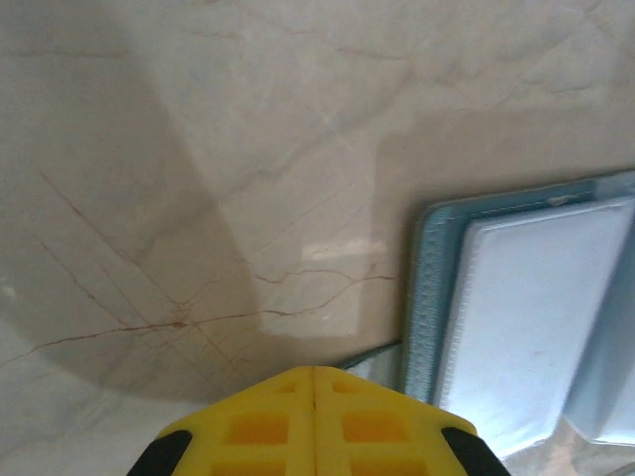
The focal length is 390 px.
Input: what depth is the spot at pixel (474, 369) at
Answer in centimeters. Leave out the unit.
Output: 11.4
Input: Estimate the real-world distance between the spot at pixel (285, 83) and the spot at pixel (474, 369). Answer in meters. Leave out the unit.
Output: 0.094
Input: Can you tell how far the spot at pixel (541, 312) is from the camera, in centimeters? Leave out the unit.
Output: 11.4
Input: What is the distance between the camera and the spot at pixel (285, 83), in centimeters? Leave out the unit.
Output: 7.1
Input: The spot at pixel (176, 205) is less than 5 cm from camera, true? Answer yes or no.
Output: No.
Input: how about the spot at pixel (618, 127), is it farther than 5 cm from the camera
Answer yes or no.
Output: Yes.
